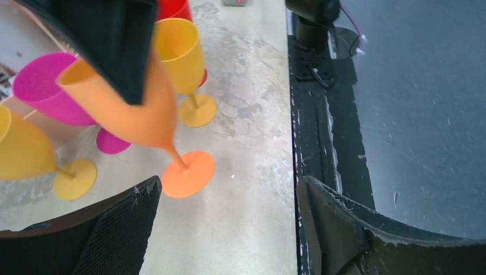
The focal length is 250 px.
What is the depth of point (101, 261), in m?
0.087
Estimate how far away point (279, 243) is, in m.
0.350
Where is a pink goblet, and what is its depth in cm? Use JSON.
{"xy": [36, 90], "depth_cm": 32.6}
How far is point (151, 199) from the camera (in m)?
0.132
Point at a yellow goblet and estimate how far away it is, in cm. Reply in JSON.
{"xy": [176, 40], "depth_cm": 35.6}
